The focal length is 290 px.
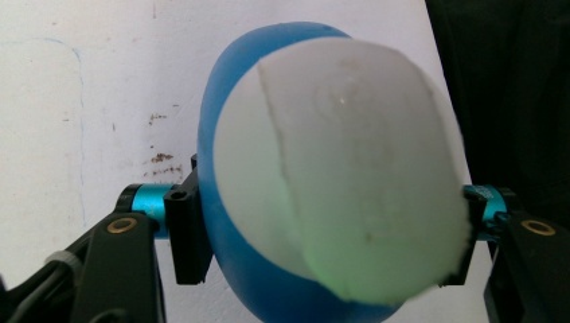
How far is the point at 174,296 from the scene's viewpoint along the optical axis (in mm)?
208

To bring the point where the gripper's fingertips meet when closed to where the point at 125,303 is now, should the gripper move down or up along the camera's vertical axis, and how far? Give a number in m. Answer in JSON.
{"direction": "down", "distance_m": 0.017}

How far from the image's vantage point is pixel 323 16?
253mm

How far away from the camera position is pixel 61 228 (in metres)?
0.217

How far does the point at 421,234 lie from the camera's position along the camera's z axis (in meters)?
0.064

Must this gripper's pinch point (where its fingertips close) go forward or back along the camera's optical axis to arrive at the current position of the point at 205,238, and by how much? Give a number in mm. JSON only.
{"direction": "back", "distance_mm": 28}

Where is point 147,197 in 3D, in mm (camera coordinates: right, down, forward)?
(-39, 10, 82)

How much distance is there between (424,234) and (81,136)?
257 millimetres

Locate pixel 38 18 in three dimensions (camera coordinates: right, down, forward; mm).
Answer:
(-212, -123, 249)

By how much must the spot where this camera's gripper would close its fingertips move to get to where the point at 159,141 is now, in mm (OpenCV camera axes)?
(-109, -23, 116)

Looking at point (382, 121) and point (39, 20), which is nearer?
point (382, 121)

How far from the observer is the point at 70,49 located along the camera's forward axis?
0.244 meters

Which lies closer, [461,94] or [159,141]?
[159,141]

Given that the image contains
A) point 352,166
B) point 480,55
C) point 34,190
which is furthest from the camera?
point 480,55

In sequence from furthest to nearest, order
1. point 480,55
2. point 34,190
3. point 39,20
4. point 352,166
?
point 480,55 → point 39,20 → point 34,190 → point 352,166

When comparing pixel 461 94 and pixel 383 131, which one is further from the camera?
pixel 461 94

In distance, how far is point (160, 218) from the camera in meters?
0.080

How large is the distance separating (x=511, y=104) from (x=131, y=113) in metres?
0.321

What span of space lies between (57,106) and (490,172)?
377mm

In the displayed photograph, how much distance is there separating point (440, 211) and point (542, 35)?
0.295 metres

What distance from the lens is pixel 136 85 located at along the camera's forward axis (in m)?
0.239

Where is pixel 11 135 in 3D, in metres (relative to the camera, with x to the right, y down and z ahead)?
(-0.217, -0.021, 0.230)

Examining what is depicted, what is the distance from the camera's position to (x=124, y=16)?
0.822ft

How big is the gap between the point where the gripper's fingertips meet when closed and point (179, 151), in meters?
0.148

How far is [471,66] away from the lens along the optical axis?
0.280m

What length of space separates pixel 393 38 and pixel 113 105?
0.241m

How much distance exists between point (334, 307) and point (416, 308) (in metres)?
0.175
